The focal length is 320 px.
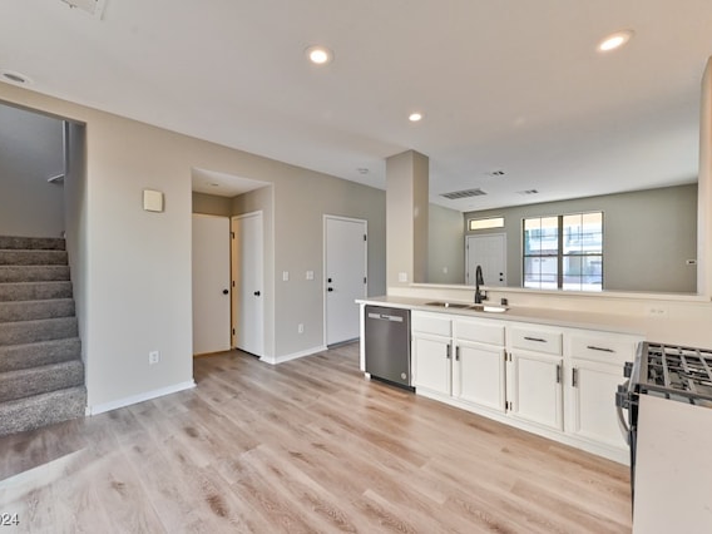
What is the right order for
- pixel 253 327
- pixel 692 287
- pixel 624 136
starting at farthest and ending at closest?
pixel 692 287 → pixel 253 327 → pixel 624 136

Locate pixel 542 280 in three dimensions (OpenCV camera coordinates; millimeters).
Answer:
(4151, 294, 7283)

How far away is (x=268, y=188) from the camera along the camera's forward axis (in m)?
4.20

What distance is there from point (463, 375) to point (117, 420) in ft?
9.82

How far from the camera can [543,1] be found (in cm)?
166

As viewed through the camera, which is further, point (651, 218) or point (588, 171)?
point (651, 218)

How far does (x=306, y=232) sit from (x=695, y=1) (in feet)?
12.6

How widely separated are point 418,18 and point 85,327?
3.56m

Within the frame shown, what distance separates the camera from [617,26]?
185 cm

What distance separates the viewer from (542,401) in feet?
8.00

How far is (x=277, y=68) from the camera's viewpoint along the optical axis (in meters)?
2.22

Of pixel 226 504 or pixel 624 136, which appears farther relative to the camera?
pixel 624 136

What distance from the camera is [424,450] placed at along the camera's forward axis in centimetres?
228

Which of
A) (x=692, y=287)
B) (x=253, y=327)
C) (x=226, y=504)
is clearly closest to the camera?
(x=226, y=504)

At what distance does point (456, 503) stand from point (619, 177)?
18.3 feet

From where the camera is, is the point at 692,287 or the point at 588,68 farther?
the point at 692,287

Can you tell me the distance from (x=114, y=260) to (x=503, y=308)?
3.62 meters

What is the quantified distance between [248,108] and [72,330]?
9.42 ft

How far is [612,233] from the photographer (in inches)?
249

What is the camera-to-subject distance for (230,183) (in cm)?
409

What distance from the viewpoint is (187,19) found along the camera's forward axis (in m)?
1.77

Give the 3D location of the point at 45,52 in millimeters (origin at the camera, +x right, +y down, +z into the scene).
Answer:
(-2021, -1398, 2028)

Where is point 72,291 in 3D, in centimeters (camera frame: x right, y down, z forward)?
(-320, 27, 351)
